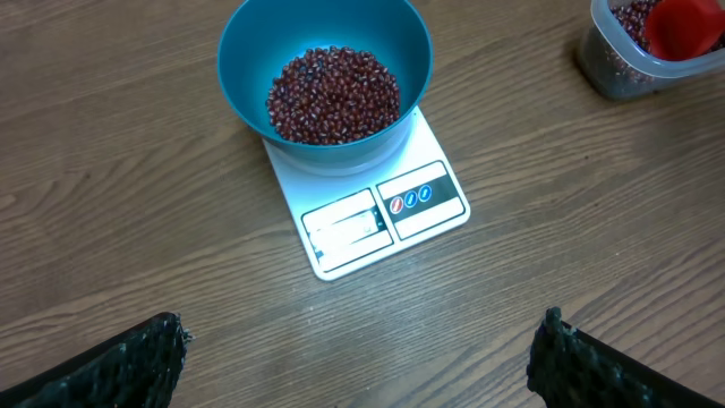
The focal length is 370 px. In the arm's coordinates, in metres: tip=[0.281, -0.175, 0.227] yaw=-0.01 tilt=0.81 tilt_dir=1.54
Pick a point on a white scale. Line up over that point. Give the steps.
White scale: at (374, 205)
Spot straight below the gripper: (353, 339)
Gap right in the picture ≈ 0.016 m
Gap up in the picture ≈ 0.113 m
Picture right, in the arm's axes = (cos(yaw), sin(yaw)) = (cos(-0.01), sin(-0.01)) = (1.000, -0.010)
Picture up, in the arm's axes = (-sin(yaw), cos(yaw)) = (0.010, 1.000)
Move = gap right × picture right + gap up × picture up = 0.016 × (1.000, -0.010) + 0.113 × (0.010, 1.000) = (0.017, 0.113) m
Target = tip + move = (0.281, -0.175) + (0.017, 0.113) = (0.298, -0.062) m
Distance to move = √(0.017² + 0.113²) = 0.114 m
Already lined up (within 0.02 m)? 0.114 ≥ 0.02, so no
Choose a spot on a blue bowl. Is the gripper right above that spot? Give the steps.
Blue bowl: at (275, 28)
Spot straight below the gripper: (353, 339)
Gap right in the picture ≈ -0.076 m
Gap up in the picture ≈ 0.260 m
Picture right, in the arm's axes = (cos(yaw), sin(yaw)) = (cos(-0.01), sin(-0.01)) = (1.000, -0.010)
Picture up, in the arm's axes = (-sin(yaw), cos(yaw)) = (0.010, 1.000)
Move = gap right × picture right + gap up × picture up = -0.076 × (1.000, -0.010) + 0.260 × (0.010, 1.000) = (-0.073, 0.261) m
Target = tip + move = (0.281, -0.175) + (-0.073, 0.261) = (0.208, 0.086) m
Distance to move = √((-0.073)² + 0.261²) = 0.271 m
Lined up (within 0.02 m)? 0.271 ≥ 0.02, so no
